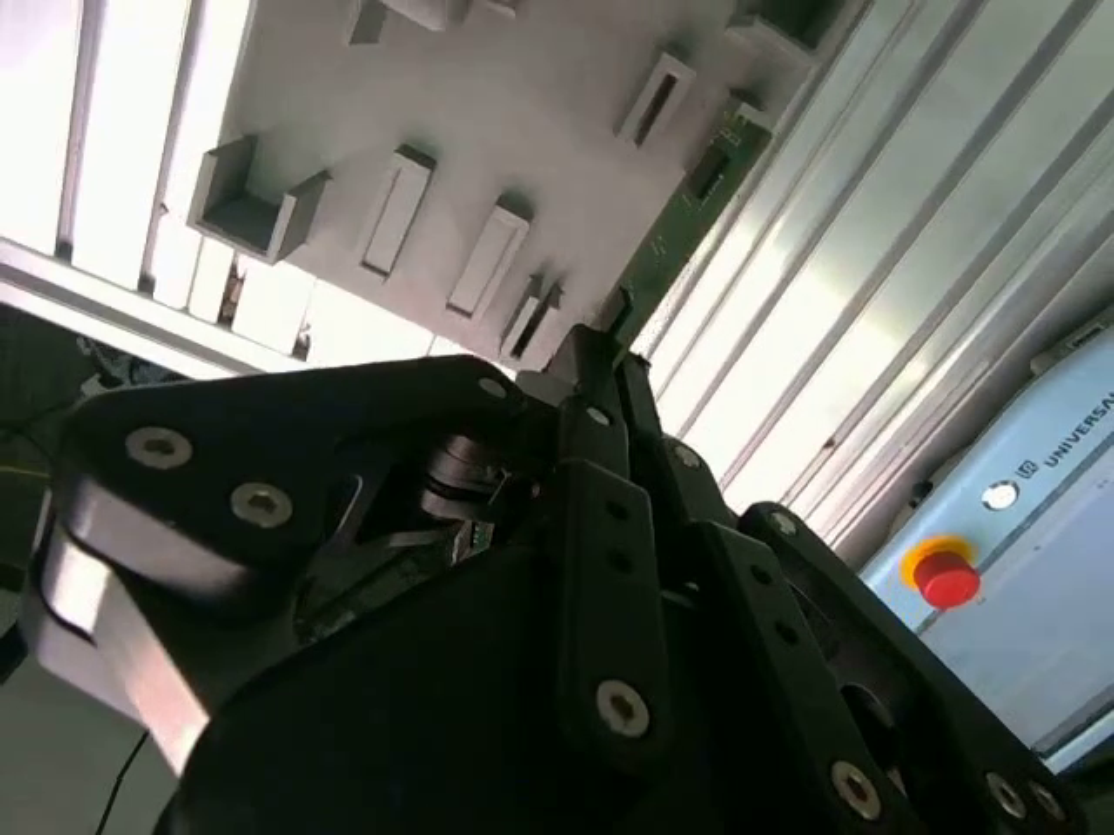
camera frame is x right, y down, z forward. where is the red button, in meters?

(0.200, 0.086, 0.348)

